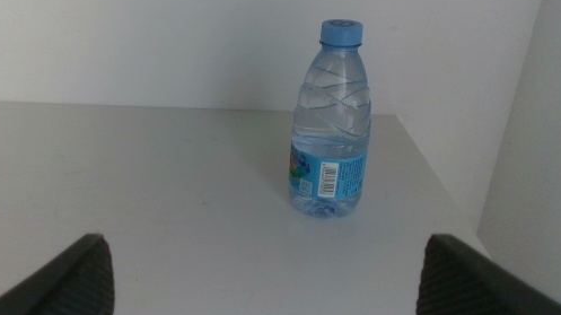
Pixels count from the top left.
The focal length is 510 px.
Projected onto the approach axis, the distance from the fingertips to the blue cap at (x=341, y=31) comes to 0.287 m.
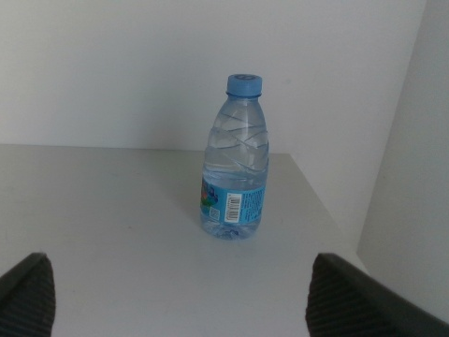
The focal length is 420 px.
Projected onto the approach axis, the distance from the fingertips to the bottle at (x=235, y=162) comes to 0.286 m.
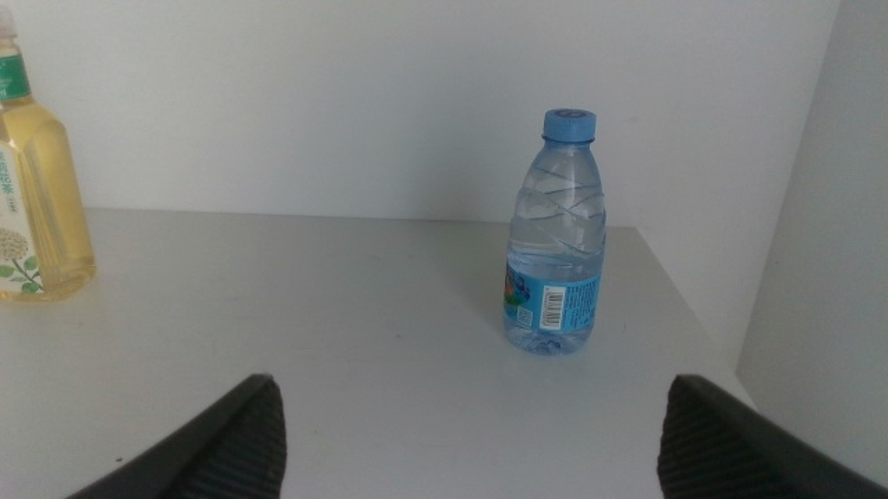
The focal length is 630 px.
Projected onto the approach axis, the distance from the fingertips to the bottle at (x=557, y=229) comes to 0.284 m.
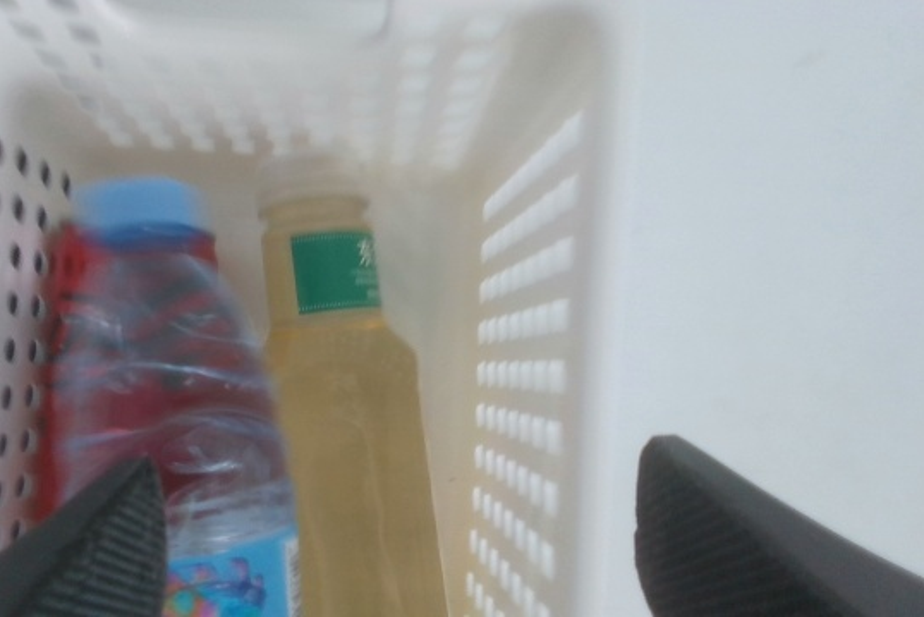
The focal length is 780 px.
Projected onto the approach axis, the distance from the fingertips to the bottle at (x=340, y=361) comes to 0.134 m.
